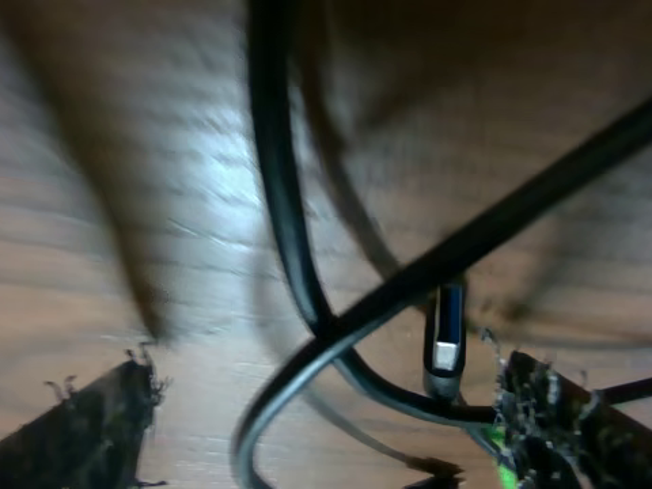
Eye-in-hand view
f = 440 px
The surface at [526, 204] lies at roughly three inches from the camera.
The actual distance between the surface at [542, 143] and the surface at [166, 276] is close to three inches.
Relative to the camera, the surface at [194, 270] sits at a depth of three inches.
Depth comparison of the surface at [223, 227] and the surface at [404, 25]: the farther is the surface at [223, 227].
